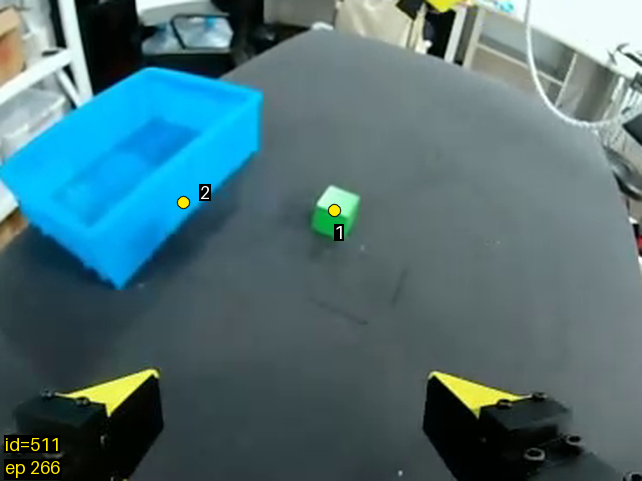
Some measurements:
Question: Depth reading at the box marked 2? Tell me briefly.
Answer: 308 millimeters or so.

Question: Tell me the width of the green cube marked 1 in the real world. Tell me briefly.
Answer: About 37 millimeters, judging by the image.

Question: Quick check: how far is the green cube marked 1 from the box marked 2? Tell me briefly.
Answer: 130 millimeters

